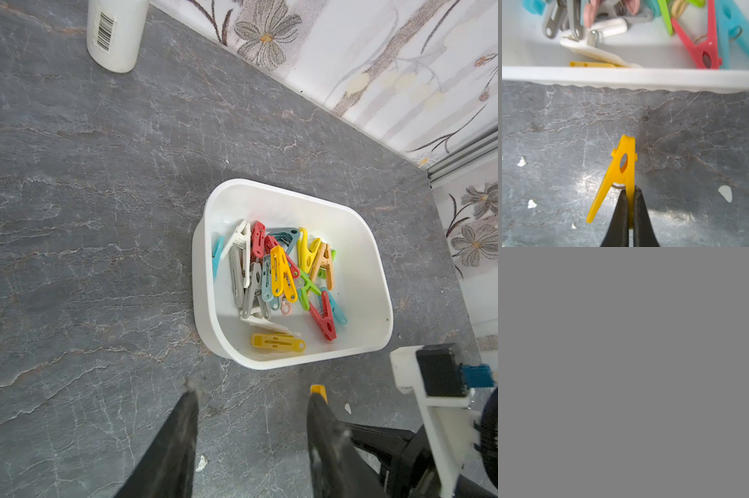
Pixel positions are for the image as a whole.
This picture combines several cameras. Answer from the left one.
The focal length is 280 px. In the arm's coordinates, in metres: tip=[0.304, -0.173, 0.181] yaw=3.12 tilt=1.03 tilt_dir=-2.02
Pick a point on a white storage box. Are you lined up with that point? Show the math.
White storage box: pixel (278, 194)
Spot straight below the gripper: (131, 390)
Offset right in the image ≈ 0.105 m
Offset up in the image ≈ 0.176 m
Image right, in the arm's axes = (cos(yaw), sin(yaw)) = (cos(3.12), sin(3.12)) = (-1.000, 0.022)
Image up, in the arm's axes = (-sin(yaw), cos(yaw)) = (-0.022, -1.000)
Move = offset right × image right + offset up × image up = 0.105 × (-1.000, 0.022) + 0.176 × (-0.022, -1.000) = (-0.109, -0.174) m
New position = tip + move = (0.304, -0.173) + (-0.109, -0.174) = (0.195, -0.347) m
Distance to move = √((-0.109)² + (-0.174)²) = 0.205 m
Lined up (within 0.02 m)? 0.205 ≥ 0.02, so no
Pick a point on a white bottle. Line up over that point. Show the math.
White bottle: pixel (115, 34)
Spot straight below the gripper: (131, 390)
Offset right in the image ≈ -0.074 m
Offset up in the image ≈ 0.294 m
Image right, in the arm's axes = (cos(yaw), sin(yaw)) = (cos(3.12), sin(3.12)) = (-1.000, 0.022)
Image up, in the arm's axes = (-sin(yaw), cos(yaw)) = (-0.022, -1.000)
Move = offset right × image right + offset up × image up = -0.074 × (-1.000, 0.022) + 0.294 × (-0.022, -1.000) = (0.068, -0.296) m
New position = tip + move = (0.304, -0.173) + (0.068, -0.296) = (0.372, -0.469) m
Distance to move = √(0.068² + (-0.296)²) = 0.304 m
Lined up to begin with (within 0.02 m)? 0.304 ≥ 0.02, so no
